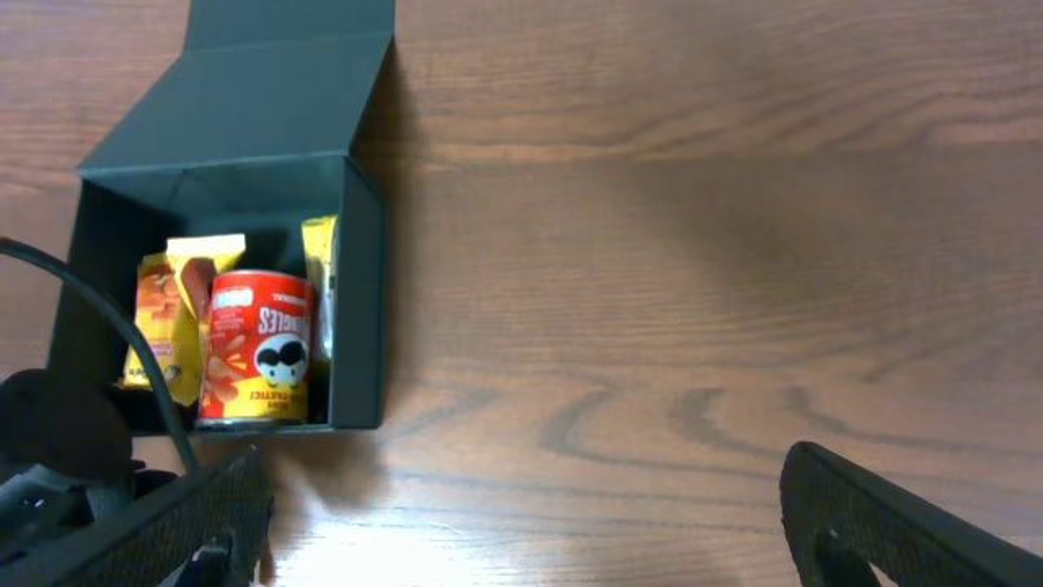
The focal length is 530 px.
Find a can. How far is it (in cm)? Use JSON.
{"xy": [263, 300], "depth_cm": 35.2}
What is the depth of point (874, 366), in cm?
36.6
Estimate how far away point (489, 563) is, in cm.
35.7
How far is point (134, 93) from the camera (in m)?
0.48
